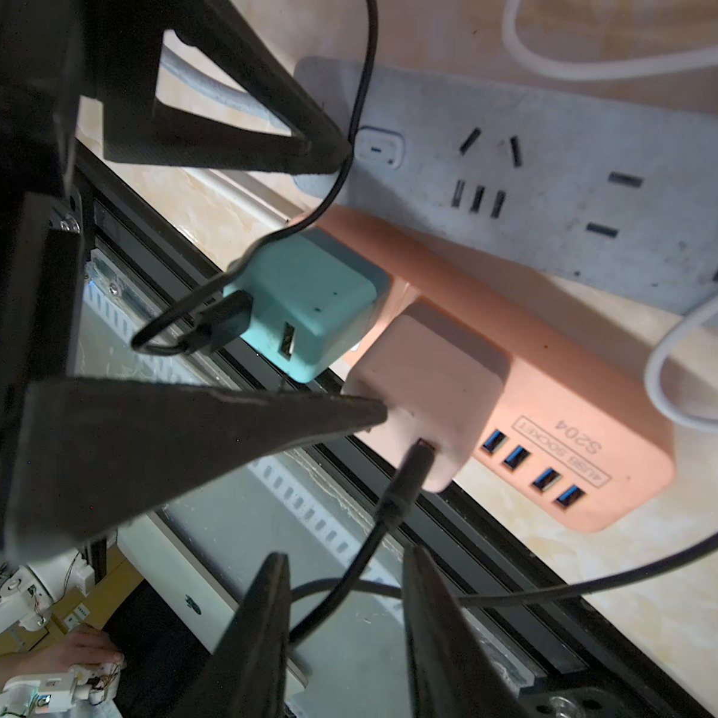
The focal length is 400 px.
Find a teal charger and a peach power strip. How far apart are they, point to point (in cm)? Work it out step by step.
Teal charger: pixel (318, 290), depth ~ 12.9 cm
Peach power strip: pixel (578, 437), depth ~ 13.9 cm
Gap in the image plane ~ 10.0 cm
Depth gap = 13.9 - 12.9 = 1.0 cm
Distance = sqrt(gap in the image plane**2 + depth gap**2) = sqrt(10.0**2 + 1.0**2) = 10.0 cm
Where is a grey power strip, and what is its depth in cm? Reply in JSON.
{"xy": [638, 200], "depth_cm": 10.6}
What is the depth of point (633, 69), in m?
0.098
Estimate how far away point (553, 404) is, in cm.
13.9
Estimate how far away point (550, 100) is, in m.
0.107
